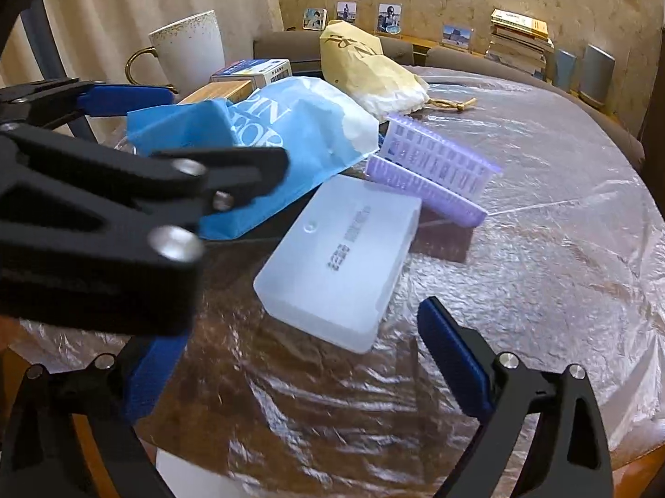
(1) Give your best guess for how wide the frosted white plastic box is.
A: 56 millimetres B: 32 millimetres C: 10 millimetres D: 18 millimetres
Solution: A
